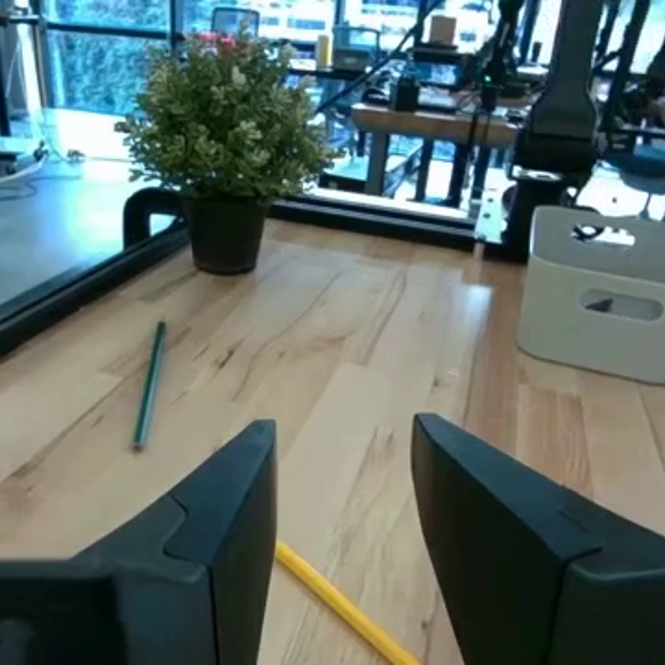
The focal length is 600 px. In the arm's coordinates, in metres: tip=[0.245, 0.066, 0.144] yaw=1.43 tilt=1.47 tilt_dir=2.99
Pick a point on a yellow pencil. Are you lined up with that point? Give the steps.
Yellow pencil: at (303, 571)
Where the gripper would land if it went straight down: below the image
Error right in the image ≈ 0.010 m
Error up in the image ≈ 0.114 m
Image right, in the arm's axes = (cos(yaw), sin(yaw)) = (cos(1.43), sin(1.43)) = (0.140, 0.990)
Image up, in the arm's axes = (-sin(yaw), cos(yaw)) = (-0.990, 0.140)
Move = error right * image right + error up * image up = 0.010 * (0.140, 0.990) + 0.114 * (-0.990, 0.140) = (-0.111, 0.026) m
Target = tip + move = (0.245, 0.066) + (-0.111, 0.026) = (0.134, 0.092) m
Distance to move = sqrt((-0.111)^2 + 0.026^2) = 0.114 m
Lined up (within 0.02 m)? 0.114 >= 0.02, so no
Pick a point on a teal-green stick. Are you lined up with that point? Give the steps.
Teal-green stick: at (159, 333)
Where the gripper would land if it went straight down: below the image
Error right in the image ≈ -0.100 m
Error up in the image ≈ 0.342 m
Image right, in the arm's axes = (cos(yaw), sin(yaw)) = (cos(1.43), sin(1.43)) = (0.140, 0.990)
Image up, in the arm's axes = (-sin(yaw), cos(yaw)) = (-0.990, 0.140)
Move = error right * image right + error up * image up = -0.100 * (0.140, 0.990) + 0.342 * (-0.990, 0.140) = (-0.353, -0.051) m
Target = tip + move = (0.245, 0.066) + (-0.353, -0.051) = (-0.108, 0.015) m
Distance to move = sqrt((-0.353)^2 + (-0.051)^2) = 0.357 m
Lined up (within 0.02 m)? 0.357 >= 0.02, so no
